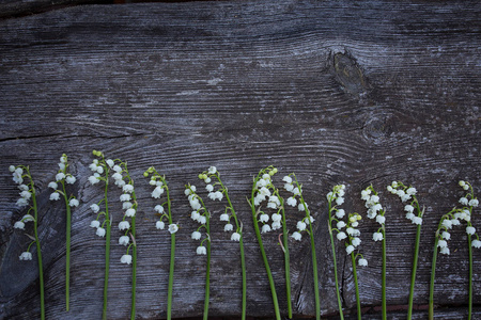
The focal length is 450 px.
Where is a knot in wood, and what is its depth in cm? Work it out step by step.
Pixel: (350, 74)
Edge pixels: (336, 53), (362, 94)
Apparent size = sqrt((362 - 336)**2 + (94 - 53)**2) = 49 px
Real size ~ 3.7 cm
Distance = focal length * real size / apparent size = 450 * 3.7 / 49 = 34.0 cm
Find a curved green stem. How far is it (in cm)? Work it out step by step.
Pixel: (67, 249)
Edge pixels: (62, 180), (67, 310)
Apparent size = sqrt((67 - 62)**2 + (310 - 180)**2) = 130 px
Real size ~ 9.0 cm
Distance = focal length * real size / apparent size = 450 * 9.0 / 130 = 31.2 cm
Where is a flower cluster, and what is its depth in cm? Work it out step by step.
Pixel: (126, 206)
Edge pixels: (121, 161), (130, 262)
Apparent size = sqrt((130 - 121)**2 + (262 - 161)**2) = 101 px
Real size ~ 7.4 cm
Distance = focal length * real size / apparent size = 450 * 7.4 / 101 = 33.0 cm
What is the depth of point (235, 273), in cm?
32.2
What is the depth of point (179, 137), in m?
0.34
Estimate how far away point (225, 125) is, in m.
0.34
